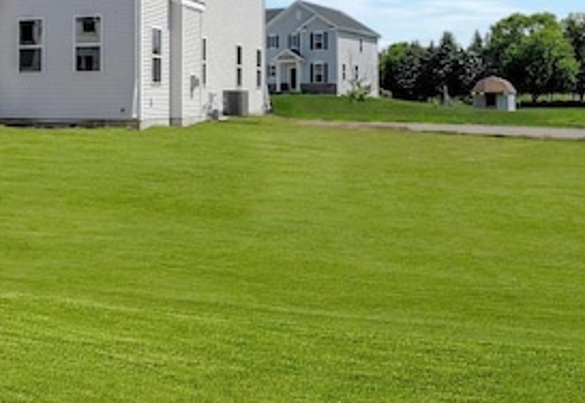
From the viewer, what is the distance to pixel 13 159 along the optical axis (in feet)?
46.3

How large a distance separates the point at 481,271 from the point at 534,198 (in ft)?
16.4

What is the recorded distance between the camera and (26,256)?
7.28 metres

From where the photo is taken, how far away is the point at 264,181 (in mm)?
12925

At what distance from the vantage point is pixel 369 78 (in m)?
73.1

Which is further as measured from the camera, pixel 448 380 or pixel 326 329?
pixel 326 329

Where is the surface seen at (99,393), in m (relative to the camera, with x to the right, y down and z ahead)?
(-0.96, 0.95, 3.91)

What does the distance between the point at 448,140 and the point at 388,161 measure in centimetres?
450

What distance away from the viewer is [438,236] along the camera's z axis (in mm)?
9451

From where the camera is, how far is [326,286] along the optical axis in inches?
272

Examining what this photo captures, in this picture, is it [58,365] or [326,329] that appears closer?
[58,365]

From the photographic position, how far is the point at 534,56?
80933 millimetres

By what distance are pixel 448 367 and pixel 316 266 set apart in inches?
120

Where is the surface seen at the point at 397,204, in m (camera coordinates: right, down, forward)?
(1.45, 0.02, 11.44)

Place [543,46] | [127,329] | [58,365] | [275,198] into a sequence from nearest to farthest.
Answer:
1. [58,365]
2. [127,329]
3. [275,198]
4. [543,46]

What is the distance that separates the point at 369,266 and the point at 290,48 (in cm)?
6127

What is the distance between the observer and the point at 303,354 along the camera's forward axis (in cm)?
472

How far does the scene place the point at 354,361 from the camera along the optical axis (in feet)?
15.3

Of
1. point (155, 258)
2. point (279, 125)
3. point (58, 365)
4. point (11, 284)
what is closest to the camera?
point (58, 365)

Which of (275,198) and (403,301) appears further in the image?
(275,198)

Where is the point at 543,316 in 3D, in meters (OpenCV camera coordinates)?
(1.85, 0.84, 6.33)

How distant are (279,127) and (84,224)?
45.2 feet

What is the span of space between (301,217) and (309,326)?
4.86 meters
